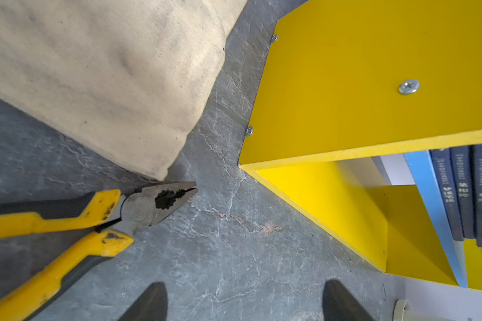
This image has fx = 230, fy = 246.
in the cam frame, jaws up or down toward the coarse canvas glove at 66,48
Up.

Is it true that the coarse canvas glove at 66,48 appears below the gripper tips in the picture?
No.

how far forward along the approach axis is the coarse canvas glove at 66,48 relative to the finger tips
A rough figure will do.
3 in.

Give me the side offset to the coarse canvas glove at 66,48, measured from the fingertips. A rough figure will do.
Left by 4 in.

